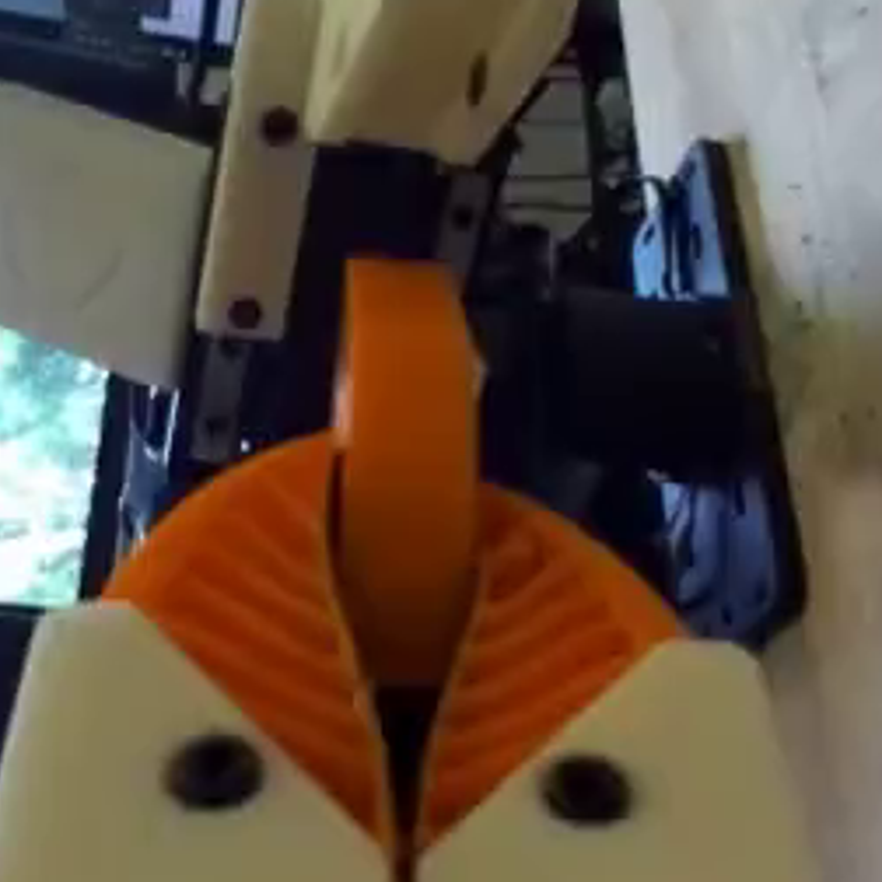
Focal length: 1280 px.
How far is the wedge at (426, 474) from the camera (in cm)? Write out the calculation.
True size ≈ 2.0 cm
Edge pixels: (337, 474), (477, 474)
Size in pixels = 477 − 337 = 140 px
Depth = focal length × true size ÷ size in pixels = 1280 × 2.0 ÷ 140 = 18.3 cm
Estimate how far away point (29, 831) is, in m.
0.136
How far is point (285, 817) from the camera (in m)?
0.140
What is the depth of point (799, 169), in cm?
43.8
